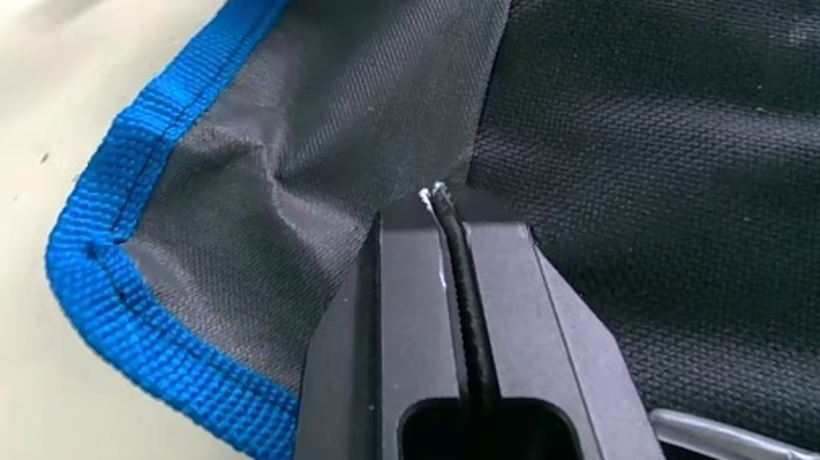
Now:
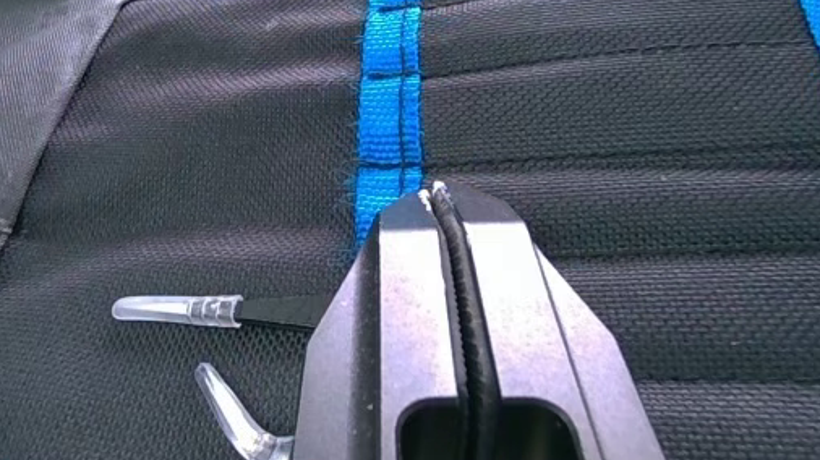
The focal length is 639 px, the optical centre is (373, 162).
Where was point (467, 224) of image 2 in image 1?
on the gripper
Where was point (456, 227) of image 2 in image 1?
on the gripper
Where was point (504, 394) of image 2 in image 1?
on the gripper
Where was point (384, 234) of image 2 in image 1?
on the gripper
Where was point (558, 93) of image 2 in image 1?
out of view
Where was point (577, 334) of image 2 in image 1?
on the gripper
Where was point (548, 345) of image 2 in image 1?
on the gripper
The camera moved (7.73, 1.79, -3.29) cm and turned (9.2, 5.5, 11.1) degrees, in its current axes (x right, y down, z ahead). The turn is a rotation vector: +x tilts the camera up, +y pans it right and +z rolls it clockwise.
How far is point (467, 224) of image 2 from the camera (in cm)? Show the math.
Same point in image 1: it moves with the camera, so can't triangulate
Depth ≈ 8.6 cm
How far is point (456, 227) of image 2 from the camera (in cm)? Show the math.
Same point in image 1: it moves with the camera, so can't triangulate
Depth ≈ 8.6 cm
